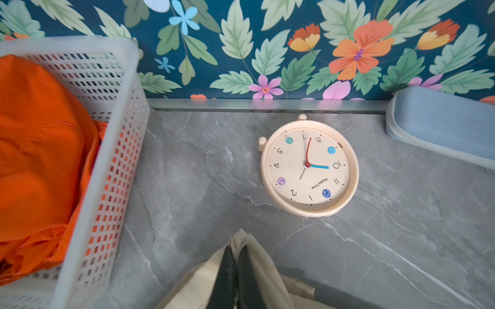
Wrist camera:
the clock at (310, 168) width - 12.8 centimetres
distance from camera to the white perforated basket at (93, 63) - 26.4 centimetres
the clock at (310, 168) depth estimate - 23.6 centimetres
